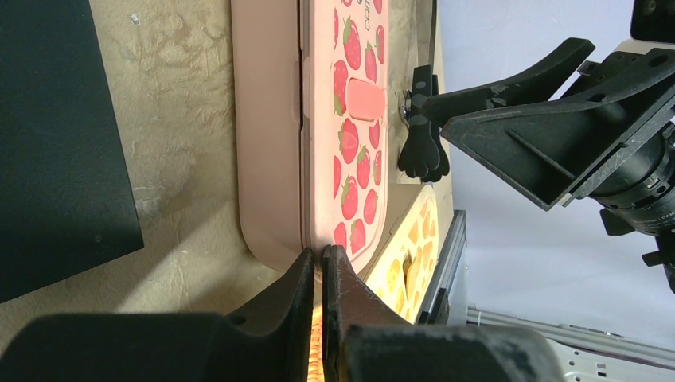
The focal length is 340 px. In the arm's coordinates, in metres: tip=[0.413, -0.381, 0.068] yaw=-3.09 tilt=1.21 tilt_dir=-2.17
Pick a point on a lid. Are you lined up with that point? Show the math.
Lid: pixel (348, 61)
Spot straight below the gripper: (270, 244)
Error right in the image ≈ 0.014 m
Error up in the image ≈ 0.086 m
Image right, in the arm's axes = (cos(yaw), sin(yaw)) = (cos(-3.09), sin(-3.09)) = (-0.999, -0.052)
Image up, in the arm's axes = (-sin(yaw), cos(yaw)) = (0.052, -0.999)
Move = error right · image right + error up · image up = 0.014 · (-0.999, -0.052) + 0.086 · (0.052, -0.999) = (-0.010, -0.087) m
Target = tip + move = (0.413, -0.381) + (-0.010, -0.087) = (0.403, -0.468) m
Length of the move = √((-0.010)² + (-0.087)²) = 0.088 m
Lined up (within 0.02 m)? 0.088 ≥ 0.02, so no
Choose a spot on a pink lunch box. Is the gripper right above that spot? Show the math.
Pink lunch box: pixel (310, 61)
Spot straight below the gripper: (270, 244)
Error right in the image ≈ -0.012 m (measured parallel to the ground, though from here the point appears right of the landing spot)
Error up in the image ≈ 0.078 m
Image right, in the arm's axes = (cos(yaw), sin(yaw)) = (cos(-3.09), sin(-3.09)) = (-0.999, -0.052)
Image up, in the arm's axes = (-sin(yaw), cos(yaw)) = (0.052, -0.999)
Move = error right · image right + error up · image up = -0.012 · (-0.999, -0.052) + 0.078 · (0.052, -0.999) = (0.016, -0.077) m
Target = tip + move = (0.413, -0.381) + (0.016, -0.077) = (0.429, -0.458) m
Length of the move = √(0.016² + (-0.077)²) = 0.079 m
Lined up (within 0.02 m)? 0.079 ≥ 0.02, so no
